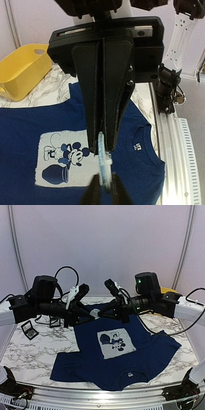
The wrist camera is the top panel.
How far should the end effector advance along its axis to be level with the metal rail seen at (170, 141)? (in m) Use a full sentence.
Along where the gripper points, the separation between its tips and the metal rail seen at (170, 141) is 0.277 metres.

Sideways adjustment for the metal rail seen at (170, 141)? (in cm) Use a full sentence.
To be in line with the metal rail seen at (170, 141), the fingertips should slide 21.2 centimetres right.

